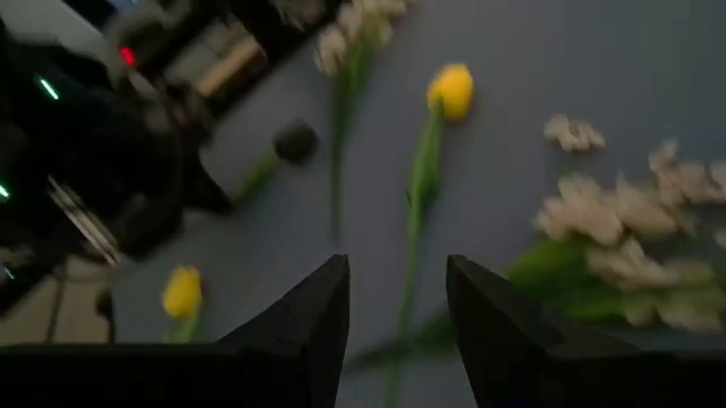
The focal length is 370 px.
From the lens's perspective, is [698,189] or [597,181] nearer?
[698,189]

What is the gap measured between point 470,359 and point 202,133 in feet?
1.10

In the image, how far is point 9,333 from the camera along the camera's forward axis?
2467mm

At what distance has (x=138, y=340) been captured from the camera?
1.276ft

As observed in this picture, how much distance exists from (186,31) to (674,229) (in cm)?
88.0

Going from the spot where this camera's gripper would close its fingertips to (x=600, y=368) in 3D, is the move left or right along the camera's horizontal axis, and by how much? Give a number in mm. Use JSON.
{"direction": "right", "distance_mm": 19}

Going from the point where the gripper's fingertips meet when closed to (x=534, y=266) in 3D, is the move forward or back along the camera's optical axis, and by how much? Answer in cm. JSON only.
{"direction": "forward", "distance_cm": 9.9}

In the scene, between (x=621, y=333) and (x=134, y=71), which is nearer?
(x=621, y=333)

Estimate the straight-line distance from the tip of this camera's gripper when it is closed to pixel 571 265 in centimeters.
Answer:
13.3

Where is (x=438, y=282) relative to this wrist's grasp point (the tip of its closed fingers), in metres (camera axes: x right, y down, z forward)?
(0.039, 0.034, 0.147)

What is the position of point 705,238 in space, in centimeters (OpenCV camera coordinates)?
(17.2, 1.6, 18.6)

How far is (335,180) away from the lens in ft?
1.19

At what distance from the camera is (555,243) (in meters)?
0.21

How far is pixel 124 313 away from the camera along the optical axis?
42.8 centimetres

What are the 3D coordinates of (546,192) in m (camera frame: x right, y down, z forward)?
(0.122, -0.010, 0.250)

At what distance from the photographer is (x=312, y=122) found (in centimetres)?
43.2

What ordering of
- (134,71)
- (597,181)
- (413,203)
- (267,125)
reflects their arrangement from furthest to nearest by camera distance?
(134,71) > (267,125) > (413,203) > (597,181)

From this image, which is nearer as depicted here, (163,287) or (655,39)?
(655,39)

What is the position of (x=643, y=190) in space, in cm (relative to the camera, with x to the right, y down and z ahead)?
(14.7, -0.8, 19.3)

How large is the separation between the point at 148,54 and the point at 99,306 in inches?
21.66

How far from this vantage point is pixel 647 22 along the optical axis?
279mm

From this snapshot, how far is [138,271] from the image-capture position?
1.508 feet

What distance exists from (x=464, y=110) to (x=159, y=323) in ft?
1.22

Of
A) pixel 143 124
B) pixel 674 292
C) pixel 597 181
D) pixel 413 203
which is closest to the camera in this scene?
pixel 674 292

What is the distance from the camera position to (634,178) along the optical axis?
226 mm

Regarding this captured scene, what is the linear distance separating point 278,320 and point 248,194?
1.248ft

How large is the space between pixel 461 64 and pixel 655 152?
188 millimetres
